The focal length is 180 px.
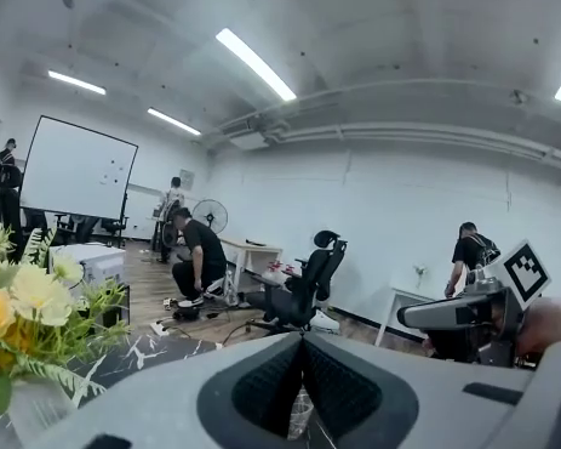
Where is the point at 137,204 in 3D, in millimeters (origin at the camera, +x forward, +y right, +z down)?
(4381, -3879, -610)

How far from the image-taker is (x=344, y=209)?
2899 mm

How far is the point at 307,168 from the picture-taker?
351.4 centimetres

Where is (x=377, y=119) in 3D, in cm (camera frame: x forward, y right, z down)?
(264.0, 157.7, -180.7)

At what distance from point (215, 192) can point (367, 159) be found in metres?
4.232

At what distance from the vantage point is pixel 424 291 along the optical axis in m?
1.940

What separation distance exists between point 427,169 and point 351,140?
140.1 centimetres

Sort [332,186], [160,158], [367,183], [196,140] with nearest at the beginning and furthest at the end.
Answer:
[367,183] → [332,186] → [160,158] → [196,140]

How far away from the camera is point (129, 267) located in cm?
258.2

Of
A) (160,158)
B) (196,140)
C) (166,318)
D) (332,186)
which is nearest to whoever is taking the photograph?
(166,318)

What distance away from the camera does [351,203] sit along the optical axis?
9.327 feet

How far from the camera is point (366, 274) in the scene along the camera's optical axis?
2.487 metres

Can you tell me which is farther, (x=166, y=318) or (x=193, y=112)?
(x=193, y=112)

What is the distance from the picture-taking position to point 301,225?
335.9 cm

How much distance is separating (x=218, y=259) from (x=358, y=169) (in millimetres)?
2555

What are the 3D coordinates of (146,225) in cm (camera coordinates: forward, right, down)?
(462.3, -379.0, -5.1)

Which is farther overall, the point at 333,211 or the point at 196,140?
the point at 196,140

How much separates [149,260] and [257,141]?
132.04 inches

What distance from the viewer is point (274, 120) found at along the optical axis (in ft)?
11.462

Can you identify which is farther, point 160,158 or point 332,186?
point 160,158

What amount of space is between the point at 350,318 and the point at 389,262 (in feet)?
3.460

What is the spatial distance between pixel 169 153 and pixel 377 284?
19.302ft

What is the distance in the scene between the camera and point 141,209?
446.9 cm
